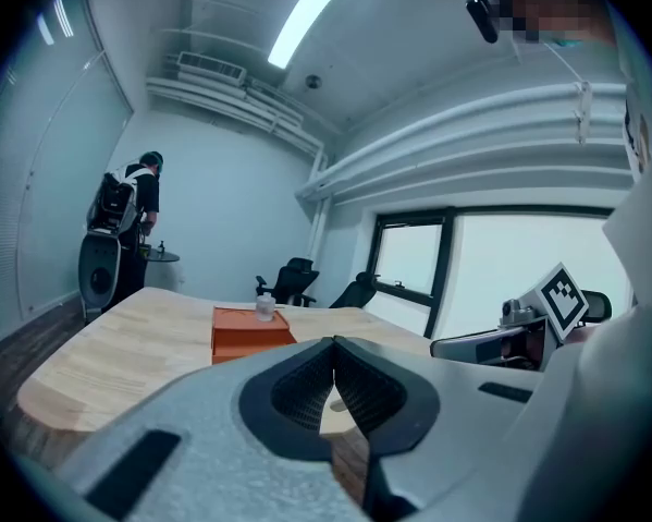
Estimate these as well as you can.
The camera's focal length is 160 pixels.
1. What distance separates the spot at (396, 114) from the camera (centimetres)?
about 155 centimeters
2. How much extra distance from the camera does the spot at (284, 239) have compared with the spot at (295, 258) (centimetres)?
about 68 centimeters
3. Estimate the extra distance from the camera to the spot at (211, 153) compared with the spot at (472, 209). Use centimetres.
about 62 centimeters
4. Out of the spot at (403, 187) and the spot at (261, 182), which one is the farther away?
the spot at (261, 182)
